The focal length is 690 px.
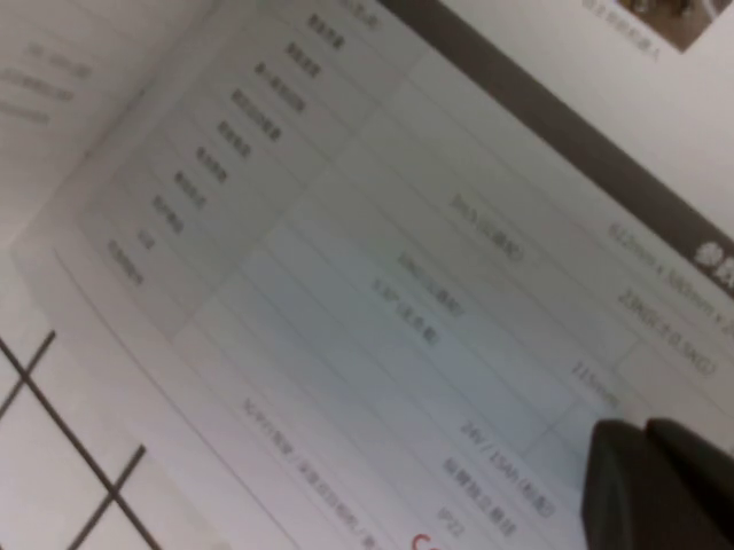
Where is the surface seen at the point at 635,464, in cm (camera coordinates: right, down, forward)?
(3.9, 2.5, 10.0)

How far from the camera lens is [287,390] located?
5.75 inches

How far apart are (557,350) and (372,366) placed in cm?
3.6

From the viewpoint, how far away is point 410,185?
140 millimetres

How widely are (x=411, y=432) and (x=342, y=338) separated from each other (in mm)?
23

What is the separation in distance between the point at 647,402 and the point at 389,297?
51 millimetres

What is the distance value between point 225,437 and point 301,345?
0.027 meters

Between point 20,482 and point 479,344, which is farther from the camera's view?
point 20,482

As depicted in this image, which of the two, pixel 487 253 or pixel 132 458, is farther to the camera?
pixel 132 458

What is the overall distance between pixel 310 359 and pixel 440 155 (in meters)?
0.049

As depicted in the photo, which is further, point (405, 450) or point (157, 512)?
point (157, 512)

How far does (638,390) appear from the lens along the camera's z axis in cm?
12.4

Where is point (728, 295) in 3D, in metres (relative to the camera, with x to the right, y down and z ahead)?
(0.063, 0.001, 0.121)

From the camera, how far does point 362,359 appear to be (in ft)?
0.462

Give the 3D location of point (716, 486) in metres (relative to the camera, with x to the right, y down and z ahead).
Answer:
(0.047, 0.026, 0.094)

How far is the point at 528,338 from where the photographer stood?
0.131 metres

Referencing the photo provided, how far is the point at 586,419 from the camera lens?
12.6cm

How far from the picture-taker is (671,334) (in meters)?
0.123

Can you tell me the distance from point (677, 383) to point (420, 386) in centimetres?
4.6

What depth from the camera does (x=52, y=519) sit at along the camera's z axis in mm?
193

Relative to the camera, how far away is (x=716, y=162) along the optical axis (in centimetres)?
12.4
